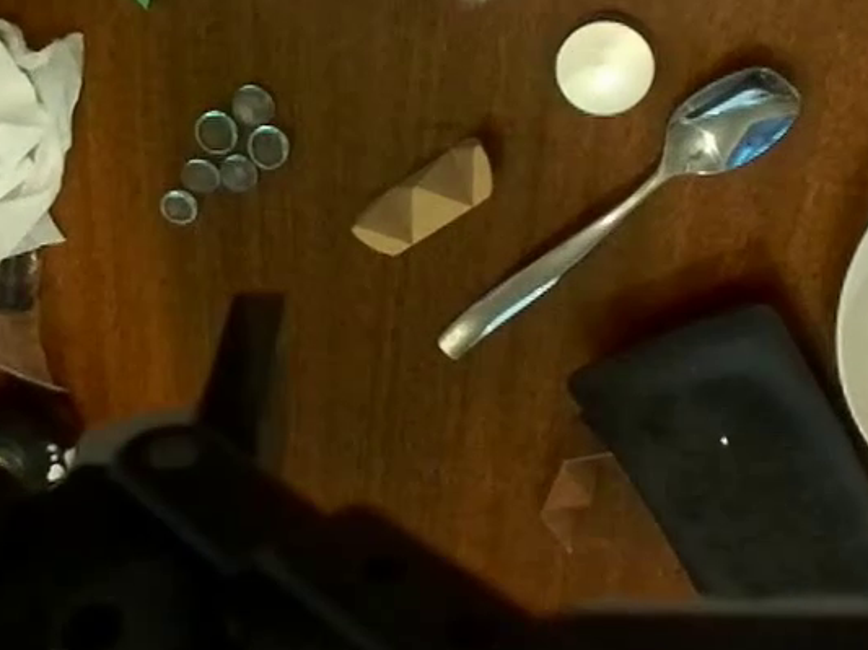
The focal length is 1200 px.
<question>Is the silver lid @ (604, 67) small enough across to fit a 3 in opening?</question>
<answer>yes</answer>
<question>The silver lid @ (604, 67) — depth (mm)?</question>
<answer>Roughly 511 mm from the viewpoint.</answer>
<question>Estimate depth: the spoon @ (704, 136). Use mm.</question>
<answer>Depth: 503 mm.</answer>
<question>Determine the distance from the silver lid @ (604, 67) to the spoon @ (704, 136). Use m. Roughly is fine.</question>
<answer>My estimate is 0.05 m.</answer>
